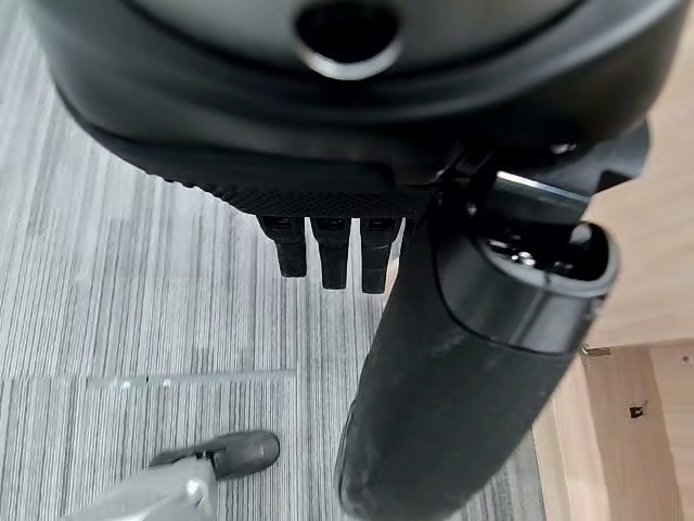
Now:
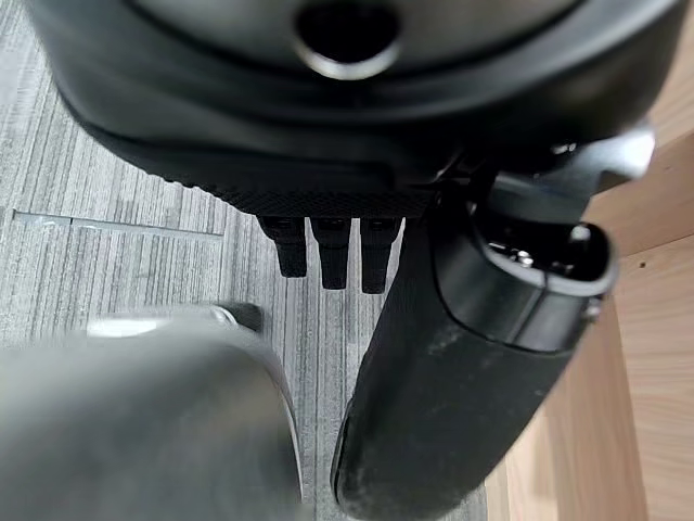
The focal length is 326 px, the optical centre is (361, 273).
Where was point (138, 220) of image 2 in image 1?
[210, 364]
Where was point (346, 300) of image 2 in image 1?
hidden
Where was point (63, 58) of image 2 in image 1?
on the gripper
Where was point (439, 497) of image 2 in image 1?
on the gripper
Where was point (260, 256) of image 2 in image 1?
[329, 384]
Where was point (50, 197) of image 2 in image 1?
[120, 352]
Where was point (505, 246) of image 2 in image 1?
on the gripper
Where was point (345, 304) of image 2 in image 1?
hidden
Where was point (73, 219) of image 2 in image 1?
[145, 374]
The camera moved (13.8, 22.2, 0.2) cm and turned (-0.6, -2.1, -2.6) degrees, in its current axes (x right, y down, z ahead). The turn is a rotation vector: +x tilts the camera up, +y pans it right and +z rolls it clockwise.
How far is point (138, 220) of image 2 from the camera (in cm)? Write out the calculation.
In image 1: (210, 364)
Lens distortion: small
With the camera's turn undone = (210, 364) rotated by (0.6, 2.1, 2.6) degrees = (221, 352)
Disparity in y = 352 - 220 = 132 px
Pixels from centre = 352 - 273 = 79 px
Depth = (focal length * move down - pixels from centre * move ahead) / disparity = (326 * 22.2 - 79 * 0.2) / 132 = (7237.2 - 15.8) / 132 = 7221.4 / 132 = 54.7 cm
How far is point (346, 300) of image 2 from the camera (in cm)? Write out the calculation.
In image 1: hidden, so can't triangulate
Estimated depth ~ 62.1 cm
